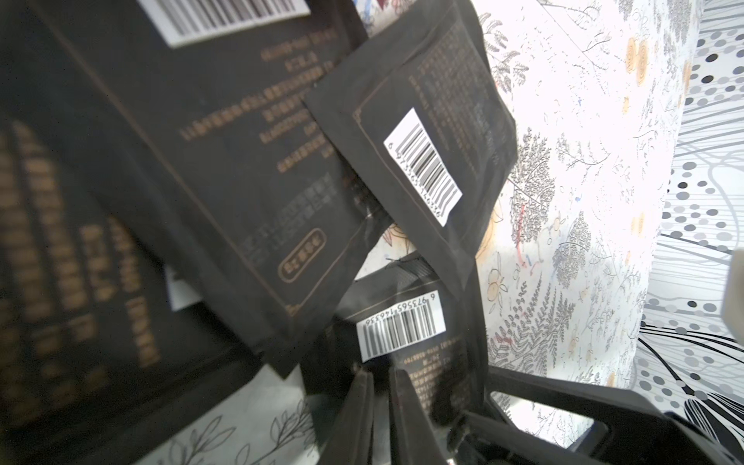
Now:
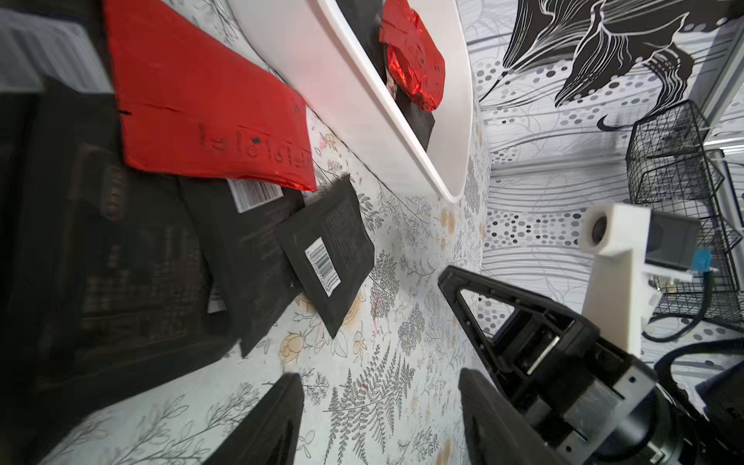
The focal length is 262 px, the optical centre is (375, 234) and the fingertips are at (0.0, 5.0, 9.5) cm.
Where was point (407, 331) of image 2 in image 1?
[566, 255]
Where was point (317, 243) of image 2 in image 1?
[407, 124]
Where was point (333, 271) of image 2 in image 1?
[445, 177]
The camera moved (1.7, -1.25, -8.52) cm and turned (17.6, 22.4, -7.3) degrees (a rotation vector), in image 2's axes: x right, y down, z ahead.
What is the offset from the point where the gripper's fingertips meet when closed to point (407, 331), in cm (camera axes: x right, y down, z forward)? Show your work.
In image 1: (566, 255)
Lens distortion: small
Corrected for the turn = (566, 255) rotated by (-17.6, -22.4, 7.3) degrees = (439, 346)
Shift in x = 439 - 407 = 32 px
Pixels from centre = 439 - 375 = 64 px
Depth = (focal length * move right - pixels from centre * move ahead) / shift = (262 * 1.7 - 64 * (-8.52)) / 32 = (445.4 - (-545.28)) / 32 = 990.68 / 32 = 31.0 cm
Right of the camera ~ 3.8 cm
Down from the camera ~ 10.8 cm
Offset = (right, down, depth) - fingertips = (3.8, 10.8, 31.0) - (0.0, 5.0, 9.5) = (3.8, 5.8, 21.5) cm
Between the fingers? no
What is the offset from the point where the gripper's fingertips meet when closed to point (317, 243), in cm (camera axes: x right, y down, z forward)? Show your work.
In image 1: (407, 124)
Lens distortion: small, but non-square pixels can throw off triangulation
Depth by eye ~ 17.1 cm
Right of the camera = (x - centre x) * depth / focal length = (317 - 375) * 17.1 / 262 = -3.8 cm
Down from the camera = (y - centre y) * depth / focal length = (243 - 234) * 17.1 / 262 = 0.6 cm
Offset = (right, down, depth) - fingertips = (-3.8, 0.6, 17.1) - (0.0, 5.0, 9.5) = (-3.8, -4.4, 7.6) cm
Between the fingers? no
